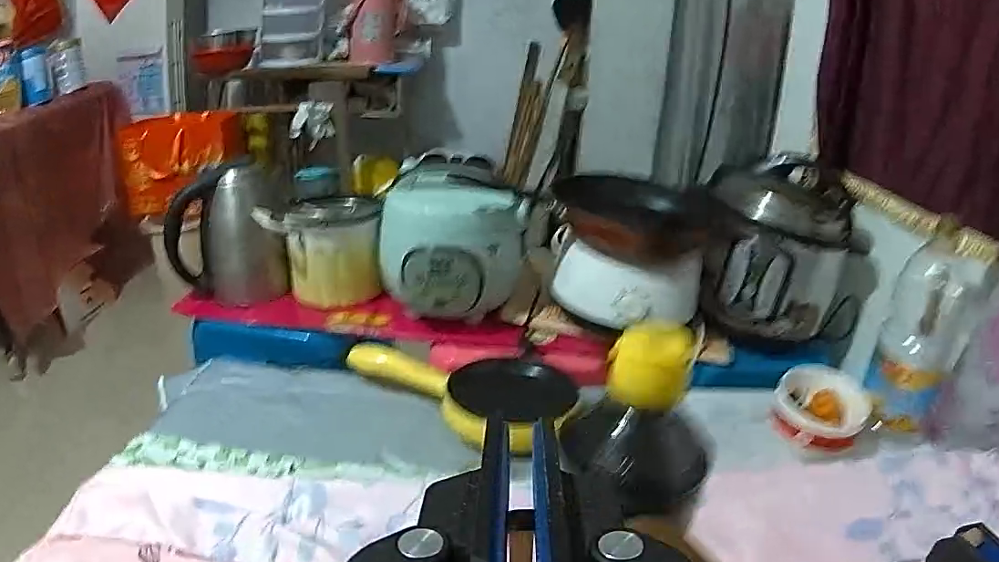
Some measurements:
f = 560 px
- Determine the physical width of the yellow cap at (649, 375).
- 3.7 centimeters
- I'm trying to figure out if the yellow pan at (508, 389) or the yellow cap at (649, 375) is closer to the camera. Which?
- the yellow cap
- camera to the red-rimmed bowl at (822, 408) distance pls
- 58.5 centimeters
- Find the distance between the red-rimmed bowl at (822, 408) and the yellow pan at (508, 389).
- 37.2 centimeters
